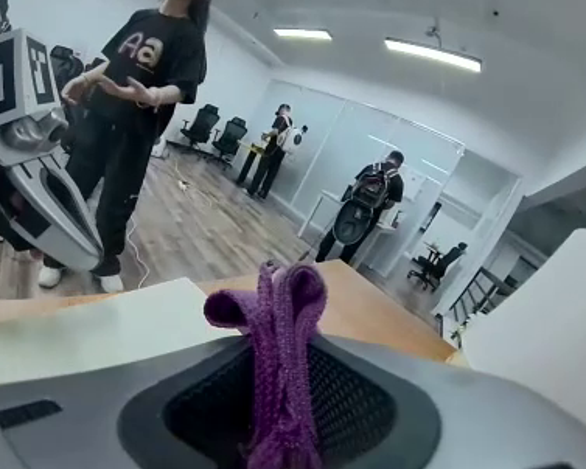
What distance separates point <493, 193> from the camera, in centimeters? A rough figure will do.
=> Somewhere near 348 centimeters.
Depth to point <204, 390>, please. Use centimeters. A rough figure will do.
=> Maybe 7 centimeters.
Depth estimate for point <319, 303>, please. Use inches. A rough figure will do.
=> Close to 4 inches.
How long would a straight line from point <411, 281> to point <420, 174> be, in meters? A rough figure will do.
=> Best guess: 1.92 meters.
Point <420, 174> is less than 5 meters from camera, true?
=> yes
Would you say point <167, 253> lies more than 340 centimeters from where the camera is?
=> no
